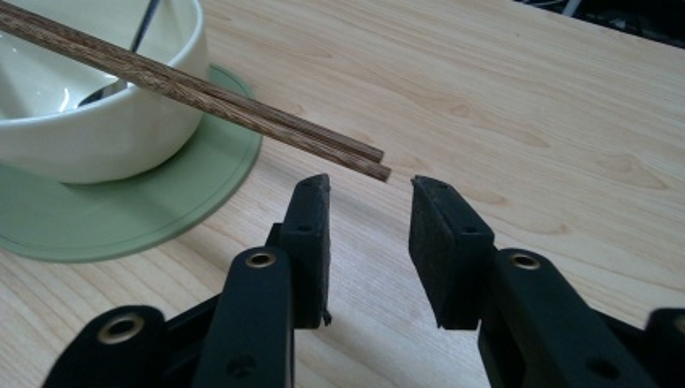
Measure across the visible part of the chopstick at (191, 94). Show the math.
True span: about 1.1 cm
Opposite edges: (188, 104), (198, 78)
Span in pixels = sqrt((198 - 188)^2 + (104 - 78)^2) = 28 px
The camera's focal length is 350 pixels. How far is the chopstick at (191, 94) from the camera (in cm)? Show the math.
Distance from the camera = focal length * true span / span in pixels = 350 * 1.1 / 28 = 13.8 cm
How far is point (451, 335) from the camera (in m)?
0.151
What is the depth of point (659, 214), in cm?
19.2
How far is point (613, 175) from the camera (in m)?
0.207
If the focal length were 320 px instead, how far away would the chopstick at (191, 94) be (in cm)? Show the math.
Distance from the camera = focal length * true span / span in pixels = 320 * 1.1 / 28 = 12.6 cm
